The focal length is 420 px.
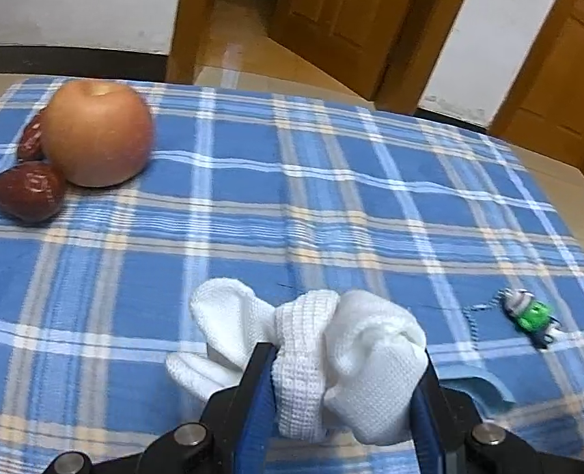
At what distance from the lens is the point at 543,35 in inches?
52.29

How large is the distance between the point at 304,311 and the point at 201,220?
14.9cm

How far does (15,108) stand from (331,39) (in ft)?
5.977

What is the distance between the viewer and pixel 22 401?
14.9 centimetres

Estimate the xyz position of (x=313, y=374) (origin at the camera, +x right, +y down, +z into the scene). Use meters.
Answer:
(0.005, 0.037, 0.108)

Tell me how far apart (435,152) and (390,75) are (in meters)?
1.445

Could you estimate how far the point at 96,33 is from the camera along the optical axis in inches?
52.51

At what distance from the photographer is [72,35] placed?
52.21 inches

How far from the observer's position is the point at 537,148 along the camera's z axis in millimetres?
1935

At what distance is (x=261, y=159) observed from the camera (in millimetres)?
309

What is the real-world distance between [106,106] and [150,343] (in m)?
0.137

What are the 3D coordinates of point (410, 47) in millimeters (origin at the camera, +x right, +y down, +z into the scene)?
(444, -750, 1484)

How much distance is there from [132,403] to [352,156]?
0.255 meters

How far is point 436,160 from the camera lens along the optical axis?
0.371m

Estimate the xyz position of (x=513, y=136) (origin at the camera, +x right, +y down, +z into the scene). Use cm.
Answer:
(112.0, -52.5, 189.0)

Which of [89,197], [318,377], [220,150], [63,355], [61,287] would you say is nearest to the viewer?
[318,377]

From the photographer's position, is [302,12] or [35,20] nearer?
[35,20]

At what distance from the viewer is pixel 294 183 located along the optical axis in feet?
0.976

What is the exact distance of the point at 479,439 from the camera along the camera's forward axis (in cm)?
6.8

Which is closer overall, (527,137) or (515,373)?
(515,373)

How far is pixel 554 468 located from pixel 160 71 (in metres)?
1.676

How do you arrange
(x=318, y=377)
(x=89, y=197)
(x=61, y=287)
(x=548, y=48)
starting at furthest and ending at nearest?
(x=548, y=48) → (x=89, y=197) → (x=61, y=287) → (x=318, y=377)

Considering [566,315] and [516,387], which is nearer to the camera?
[516,387]
